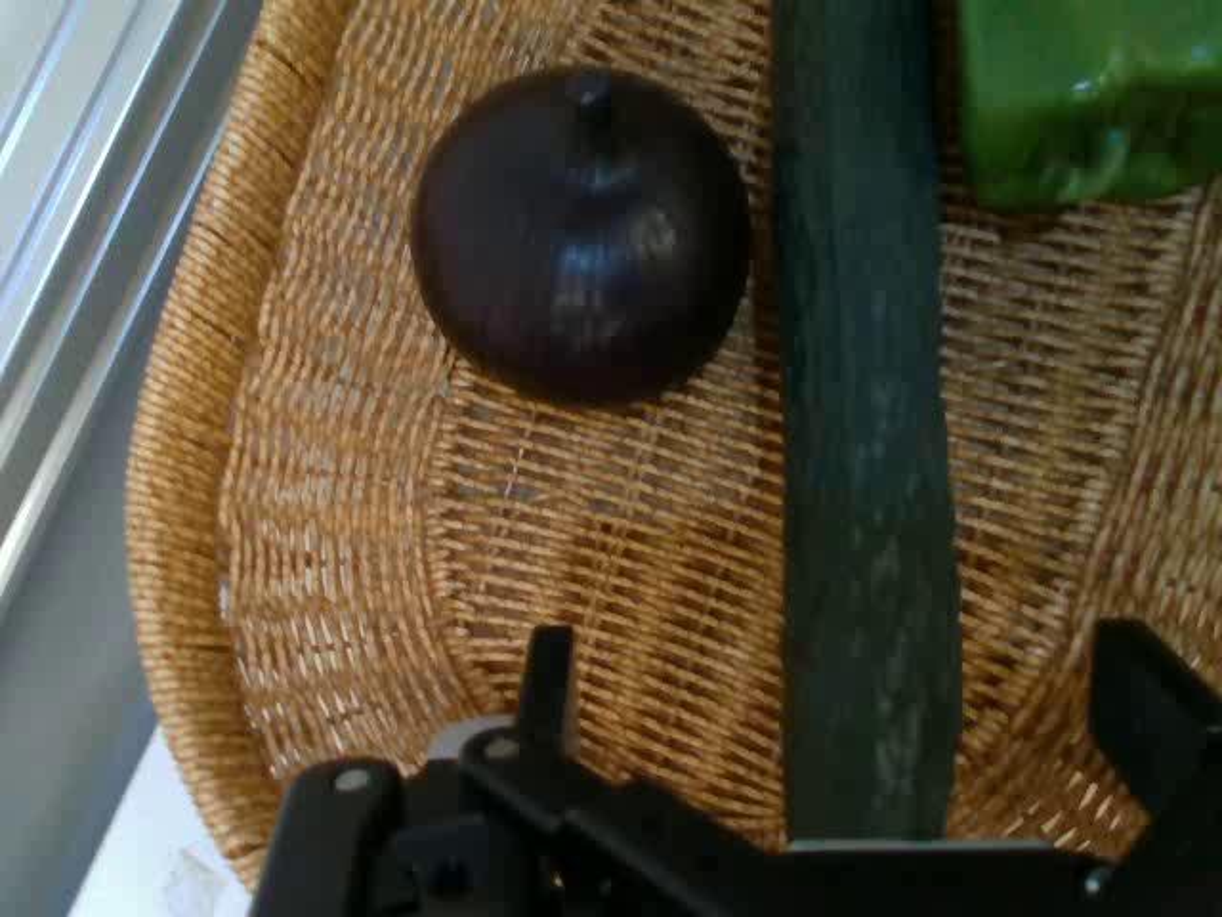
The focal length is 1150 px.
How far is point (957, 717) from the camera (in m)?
0.23
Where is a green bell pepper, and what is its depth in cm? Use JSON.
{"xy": [1089, 96], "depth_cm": 23.2}
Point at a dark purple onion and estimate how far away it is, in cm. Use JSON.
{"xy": [579, 234], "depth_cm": 24.9}
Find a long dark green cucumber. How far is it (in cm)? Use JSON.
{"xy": [865, 478], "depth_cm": 24.1}
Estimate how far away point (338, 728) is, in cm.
29.6
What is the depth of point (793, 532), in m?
0.25
